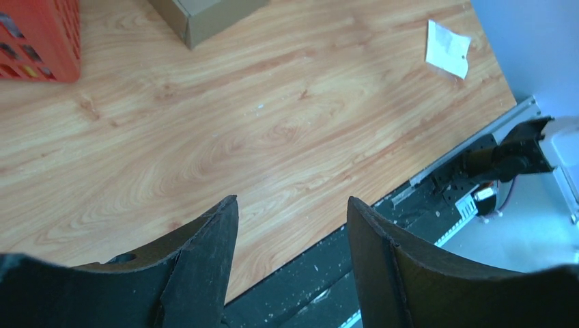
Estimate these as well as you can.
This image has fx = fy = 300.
**Question:** My fingers vs the box located at 198,18: how far apart, left to right, in centimeters? No need to be exact.
**Answer:** left by 12 centimetres

**Question:** Report the distance the box located at 198,18 lies ahead of the fingertips along the gripper's heading. I need it in centimeters. No need to be exact.
**Answer:** 28 centimetres

